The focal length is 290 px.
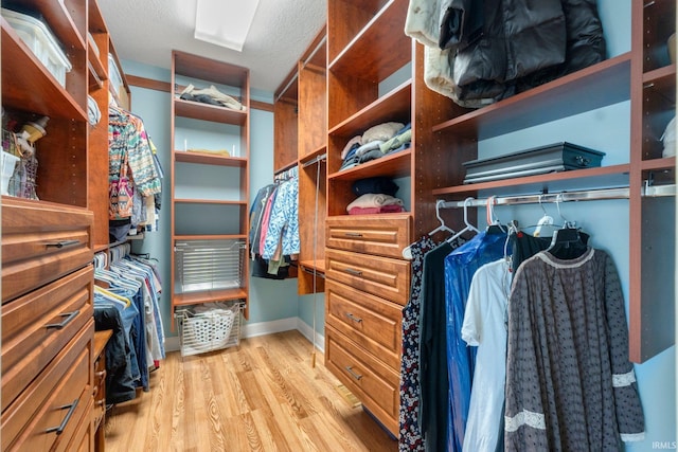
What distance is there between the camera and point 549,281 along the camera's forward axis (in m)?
0.87

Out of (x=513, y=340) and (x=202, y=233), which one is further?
(x=202, y=233)

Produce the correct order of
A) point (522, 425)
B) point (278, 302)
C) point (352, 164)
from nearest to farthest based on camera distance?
point (522, 425) < point (352, 164) < point (278, 302)

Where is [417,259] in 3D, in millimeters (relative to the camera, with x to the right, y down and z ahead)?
(312, 134, 1153)

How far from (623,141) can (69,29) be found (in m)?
1.98

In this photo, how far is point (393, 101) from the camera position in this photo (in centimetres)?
137

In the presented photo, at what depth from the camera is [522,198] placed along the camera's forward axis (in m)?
0.95

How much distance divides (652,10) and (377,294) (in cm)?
119

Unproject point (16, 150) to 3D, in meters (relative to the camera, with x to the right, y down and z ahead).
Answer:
(-1.08, -0.25, 0.98)

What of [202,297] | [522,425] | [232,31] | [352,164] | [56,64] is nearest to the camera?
[522,425]

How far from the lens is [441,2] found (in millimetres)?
941

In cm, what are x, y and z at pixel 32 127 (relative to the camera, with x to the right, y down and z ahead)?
(-107, -34, 102)

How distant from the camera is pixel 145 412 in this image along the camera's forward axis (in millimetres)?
1800

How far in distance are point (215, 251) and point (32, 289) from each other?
220 centimetres

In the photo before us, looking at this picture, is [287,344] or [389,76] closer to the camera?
[389,76]

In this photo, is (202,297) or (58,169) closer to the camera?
(58,169)

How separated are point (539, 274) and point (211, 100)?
2.68 meters

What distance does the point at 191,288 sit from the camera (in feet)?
8.97

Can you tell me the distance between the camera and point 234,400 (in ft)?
6.29

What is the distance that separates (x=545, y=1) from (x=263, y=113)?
8.78 ft

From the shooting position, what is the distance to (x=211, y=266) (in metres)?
2.79

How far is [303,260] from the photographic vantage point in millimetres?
2305

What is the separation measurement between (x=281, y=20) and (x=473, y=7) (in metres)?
1.60
